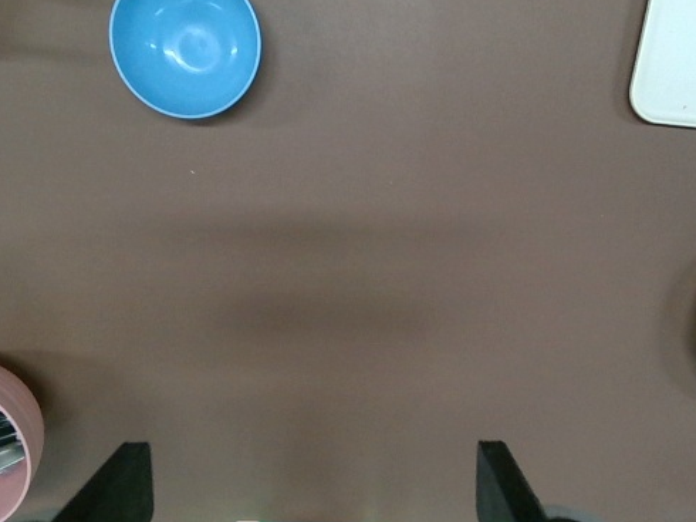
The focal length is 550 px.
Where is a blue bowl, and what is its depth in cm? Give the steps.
Pixel: (183, 24)
Opposite edges: (110, 39), (260, 39)
Span in pixels = 260 - 110 = 150 px
Real span ~ 13.4 cm
Depth = focal length * real span / span in pixels = 550 * 13.4 / 150 = 49.1 cm
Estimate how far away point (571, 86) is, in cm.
56.0
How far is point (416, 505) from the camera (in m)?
0.686
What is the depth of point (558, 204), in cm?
59.1
